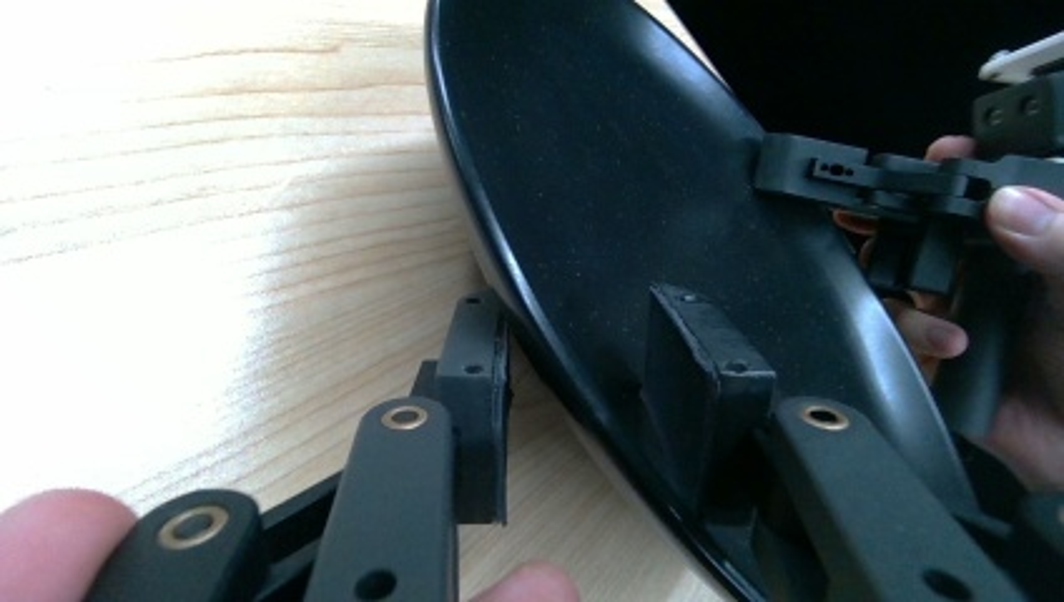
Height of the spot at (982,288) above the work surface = 0.08 meters
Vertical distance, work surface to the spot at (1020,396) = 0.07 meters
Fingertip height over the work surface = 0.05 meters
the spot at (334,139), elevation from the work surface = 0.00 meters
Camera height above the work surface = 0.12 meters
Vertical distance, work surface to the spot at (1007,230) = 0.10 meters
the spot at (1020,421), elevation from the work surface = 0.07 meters
